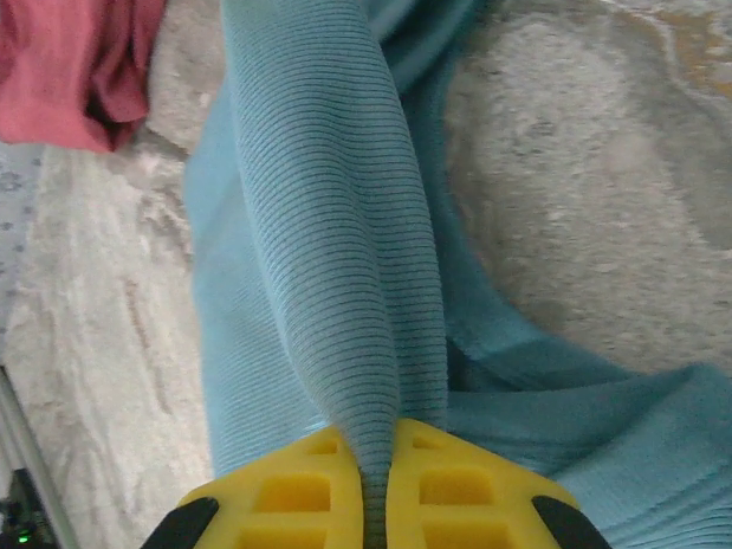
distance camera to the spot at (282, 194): 0.096 m.
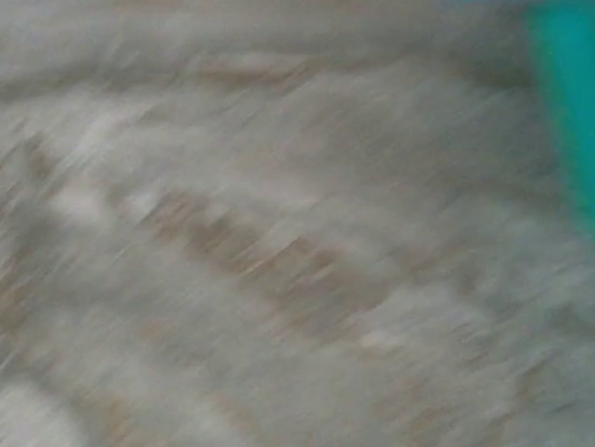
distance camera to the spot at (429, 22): 0.327 m.
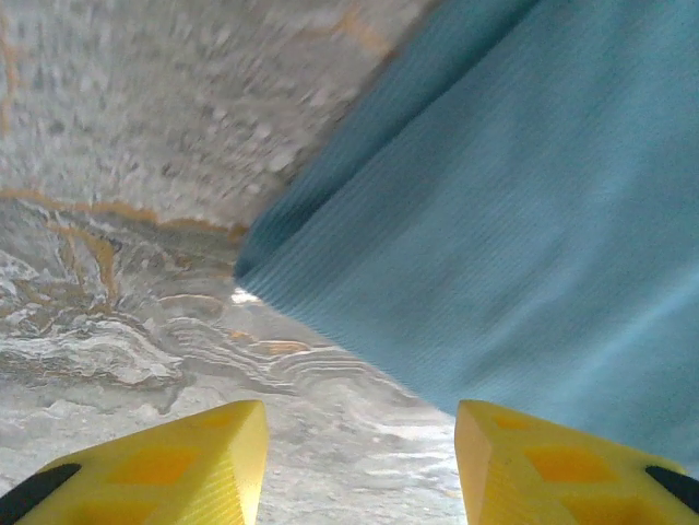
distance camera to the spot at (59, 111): 0.086 m.
